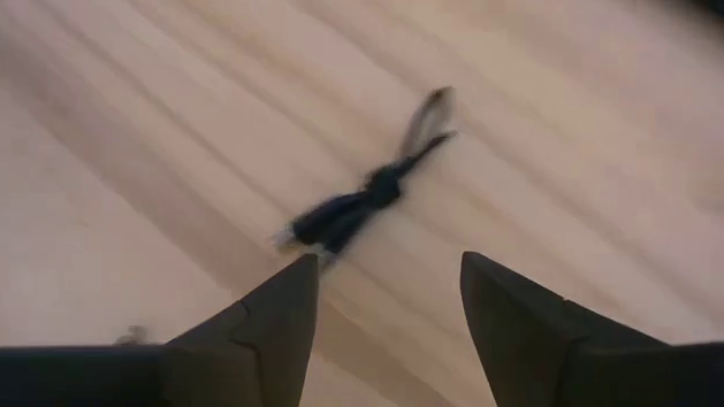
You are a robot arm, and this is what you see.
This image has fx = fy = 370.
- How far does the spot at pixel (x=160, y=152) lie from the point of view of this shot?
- 205 mm.
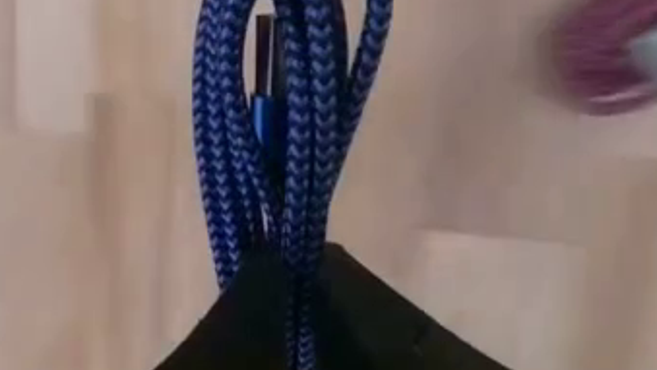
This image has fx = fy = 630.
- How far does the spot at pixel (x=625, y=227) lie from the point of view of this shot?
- 180 mm.
